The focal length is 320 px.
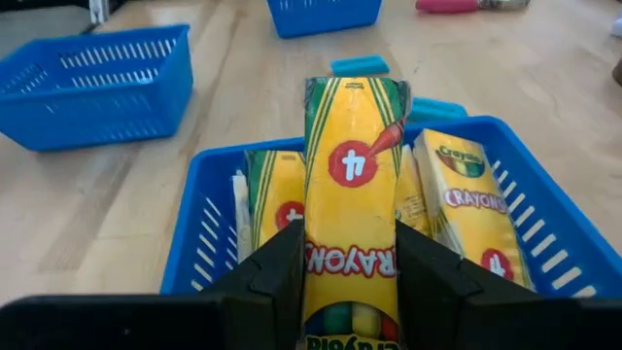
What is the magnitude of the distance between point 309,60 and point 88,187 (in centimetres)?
24.1

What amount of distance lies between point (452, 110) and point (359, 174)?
18.9 centimetres

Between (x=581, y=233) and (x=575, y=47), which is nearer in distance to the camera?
(x=581, y=233)

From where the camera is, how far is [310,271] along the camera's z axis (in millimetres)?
83

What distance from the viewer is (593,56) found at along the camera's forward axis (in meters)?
0.301

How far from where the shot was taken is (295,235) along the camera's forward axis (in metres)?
0.089

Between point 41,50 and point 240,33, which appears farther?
point 240,33

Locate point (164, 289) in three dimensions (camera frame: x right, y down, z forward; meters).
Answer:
(-0.052, 0.040, 0.110)

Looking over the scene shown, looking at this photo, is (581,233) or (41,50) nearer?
(581,233)

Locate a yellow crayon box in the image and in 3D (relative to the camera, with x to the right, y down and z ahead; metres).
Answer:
(352, 185), at (0.011, 0.002, 0.088)

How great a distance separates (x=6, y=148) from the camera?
278mm

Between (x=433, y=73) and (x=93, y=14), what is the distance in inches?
21.30

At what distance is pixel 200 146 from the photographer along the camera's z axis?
256 mm

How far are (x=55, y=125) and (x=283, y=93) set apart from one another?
0.186 m

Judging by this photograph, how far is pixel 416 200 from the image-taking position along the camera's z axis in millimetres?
141

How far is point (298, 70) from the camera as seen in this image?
0.333 meters

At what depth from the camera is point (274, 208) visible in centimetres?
12.7

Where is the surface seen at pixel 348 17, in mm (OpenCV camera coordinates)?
(44, -196, 386)
